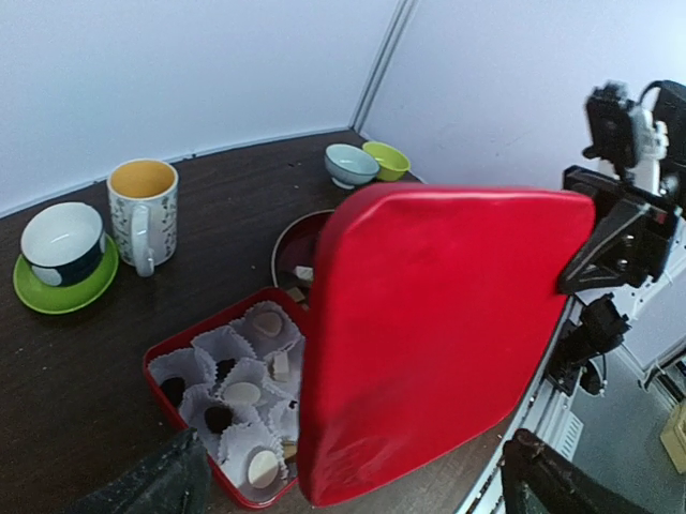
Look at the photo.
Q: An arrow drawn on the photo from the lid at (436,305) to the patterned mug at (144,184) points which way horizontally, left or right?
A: Left.
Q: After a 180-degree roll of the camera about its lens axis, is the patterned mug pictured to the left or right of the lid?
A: Right.
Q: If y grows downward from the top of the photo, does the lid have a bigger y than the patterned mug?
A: Yes.
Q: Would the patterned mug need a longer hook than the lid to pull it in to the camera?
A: Yes.
